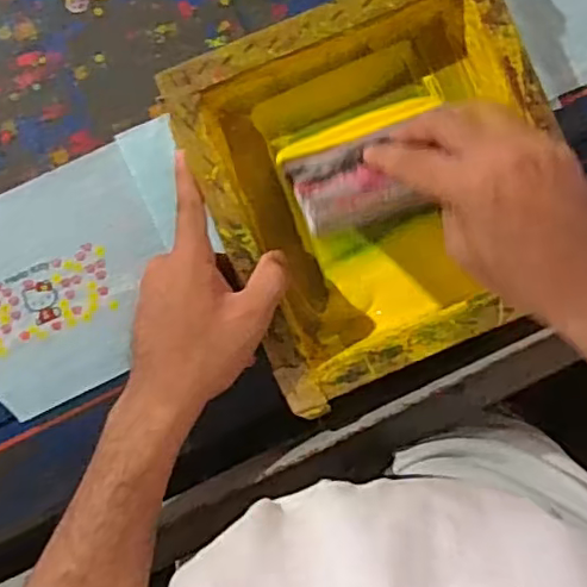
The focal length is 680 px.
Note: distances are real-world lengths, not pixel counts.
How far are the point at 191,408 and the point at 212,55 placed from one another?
8.97 inches

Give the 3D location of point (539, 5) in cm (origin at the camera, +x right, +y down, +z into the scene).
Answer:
(18.5, -21.7, 47.9)

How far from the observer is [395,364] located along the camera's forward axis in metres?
0.47

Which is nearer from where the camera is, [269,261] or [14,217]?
[269,261]

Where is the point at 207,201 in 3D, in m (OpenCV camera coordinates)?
(-0.057, -0.063, 0.445)

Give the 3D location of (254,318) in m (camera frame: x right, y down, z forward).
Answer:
(-0.025, 0.013, 0.430)

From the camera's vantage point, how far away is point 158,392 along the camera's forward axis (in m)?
0.42

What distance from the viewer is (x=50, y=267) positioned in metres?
0.49

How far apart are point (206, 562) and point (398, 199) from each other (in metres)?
0.23

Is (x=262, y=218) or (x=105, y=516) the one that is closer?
(x=105, y=516)

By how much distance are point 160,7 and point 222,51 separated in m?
0.08

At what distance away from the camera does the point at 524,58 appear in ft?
1.44

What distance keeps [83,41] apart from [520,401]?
0.50 m

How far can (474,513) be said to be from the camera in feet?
1.27

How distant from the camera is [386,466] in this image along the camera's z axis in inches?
18.91

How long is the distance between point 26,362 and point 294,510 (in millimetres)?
217

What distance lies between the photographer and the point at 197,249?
1.432 ft

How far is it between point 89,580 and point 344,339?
0.711 feet

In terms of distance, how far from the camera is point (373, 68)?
480 millimetres

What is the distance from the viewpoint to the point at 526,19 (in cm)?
48.0
